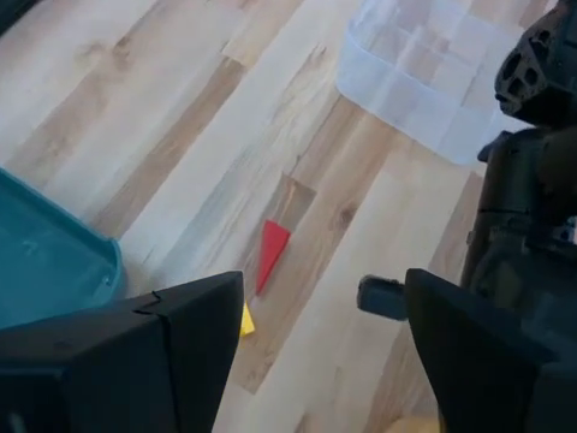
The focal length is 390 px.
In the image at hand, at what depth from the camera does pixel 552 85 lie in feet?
0.721

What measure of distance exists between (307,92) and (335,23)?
10.3 centimetres

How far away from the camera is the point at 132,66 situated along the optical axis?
40.2 centimetres

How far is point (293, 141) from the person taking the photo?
40.2 centimetres

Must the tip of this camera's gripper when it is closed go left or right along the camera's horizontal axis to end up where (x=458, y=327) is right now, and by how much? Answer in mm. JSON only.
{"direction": "right", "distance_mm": 24}

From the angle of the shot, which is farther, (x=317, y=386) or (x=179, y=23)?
(x=179, y=23)

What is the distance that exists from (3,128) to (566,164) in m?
0.447

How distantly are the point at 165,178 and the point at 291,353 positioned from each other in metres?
0.199

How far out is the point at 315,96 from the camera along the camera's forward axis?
1.384 ft

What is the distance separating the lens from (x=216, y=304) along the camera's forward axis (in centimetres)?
8.5

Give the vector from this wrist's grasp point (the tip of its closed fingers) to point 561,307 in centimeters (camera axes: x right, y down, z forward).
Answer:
(11.2, 2.0, 6.3)

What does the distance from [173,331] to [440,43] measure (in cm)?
50.6

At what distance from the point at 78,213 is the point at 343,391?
28.4cm

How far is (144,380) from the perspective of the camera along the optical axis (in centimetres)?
5.5

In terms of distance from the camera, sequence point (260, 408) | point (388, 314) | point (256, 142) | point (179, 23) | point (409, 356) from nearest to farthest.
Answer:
1. point (388, 314)
2. point (260, 408)
3. point (409, 356)
4. point (256, 142)
5. point (179, 23)

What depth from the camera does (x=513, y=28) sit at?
49.3 centimetres

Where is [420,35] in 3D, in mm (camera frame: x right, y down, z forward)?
(158, -218, 469)

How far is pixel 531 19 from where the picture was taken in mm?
501

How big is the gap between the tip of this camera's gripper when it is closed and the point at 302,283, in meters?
0.254

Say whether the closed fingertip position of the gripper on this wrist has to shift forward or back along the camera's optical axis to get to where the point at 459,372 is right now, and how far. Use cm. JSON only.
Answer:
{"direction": "back", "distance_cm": 3.1}

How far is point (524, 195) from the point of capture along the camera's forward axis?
22.8 cm

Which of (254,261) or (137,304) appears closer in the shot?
(137,304)

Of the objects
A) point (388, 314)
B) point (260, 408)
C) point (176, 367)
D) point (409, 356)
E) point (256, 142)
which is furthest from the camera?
point (256, 142)

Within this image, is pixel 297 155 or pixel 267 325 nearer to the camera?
pixel 267 325

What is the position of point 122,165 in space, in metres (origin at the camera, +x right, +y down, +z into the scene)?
(-0.158, -0.048, 0.369)

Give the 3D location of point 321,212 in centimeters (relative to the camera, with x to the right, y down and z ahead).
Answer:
(3.2, -0.4, 38.3)

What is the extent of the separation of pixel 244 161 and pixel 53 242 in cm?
18.6
